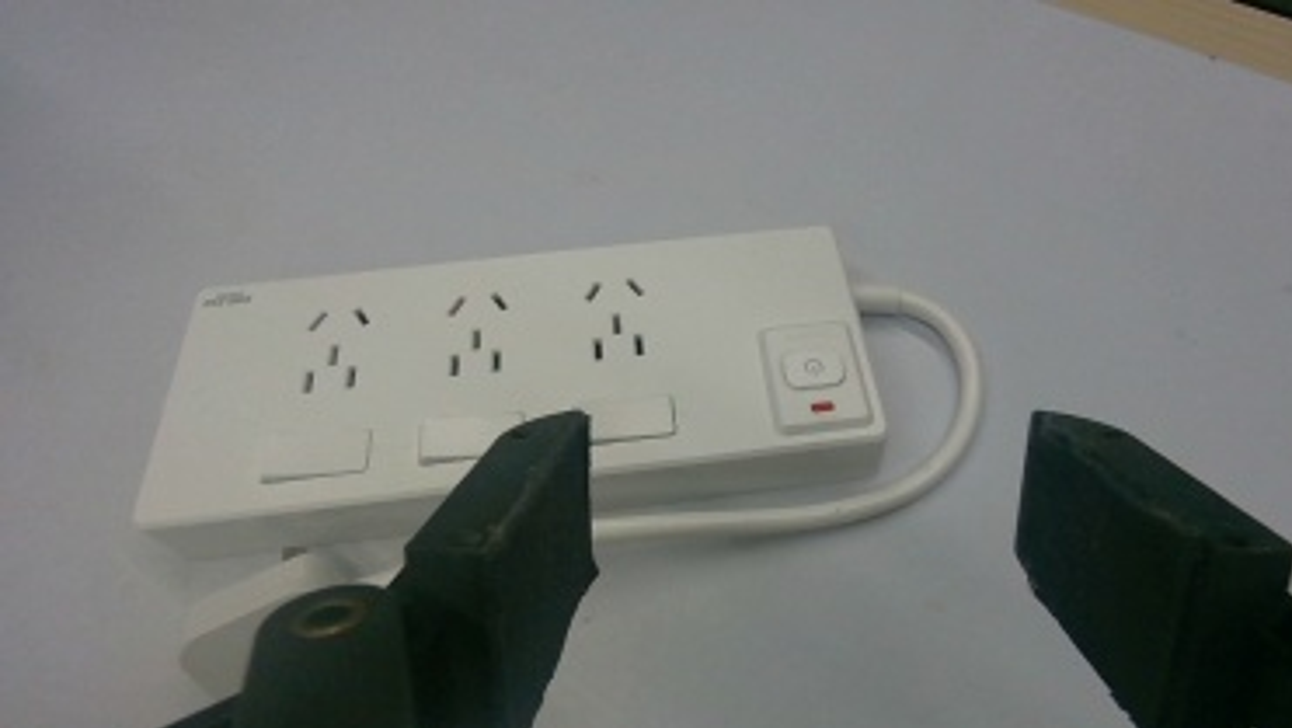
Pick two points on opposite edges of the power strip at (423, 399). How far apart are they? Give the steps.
Real span ≈ 21.0 cm
Edge pixels: (158, 429), (861, 351)
Apparent span = √((861 - 158)² + (429 - 351)²) = 707 px
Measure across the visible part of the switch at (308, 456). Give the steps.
Real span ≈ 3.0 cm
Edge pixels: (258, 459), (366, 453)
Apparent span = √((366 - 258)² + (459 - 453)²) = 108 px
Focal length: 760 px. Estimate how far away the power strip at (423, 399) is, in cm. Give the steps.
Distance = focal length × real span / apparent span = 760 × 21.0 / 707 = 22.6 cm
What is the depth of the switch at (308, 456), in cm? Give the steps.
Distance = focal length × real span / apparent span = 760 × 3.0 / 108 = 21.1 cm
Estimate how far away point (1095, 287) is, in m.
0.282
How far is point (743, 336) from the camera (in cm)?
23.8
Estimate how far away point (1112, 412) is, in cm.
25.3
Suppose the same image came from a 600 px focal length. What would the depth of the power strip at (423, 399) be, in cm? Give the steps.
Distance = focal length × real span / apparent span = 600 × 21.0 / 707 = 17.8 cm
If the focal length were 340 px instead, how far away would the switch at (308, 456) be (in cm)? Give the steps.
Distance = focal length × real span / apparent span = 340 × 3.0 / 108 = 9.4 cm
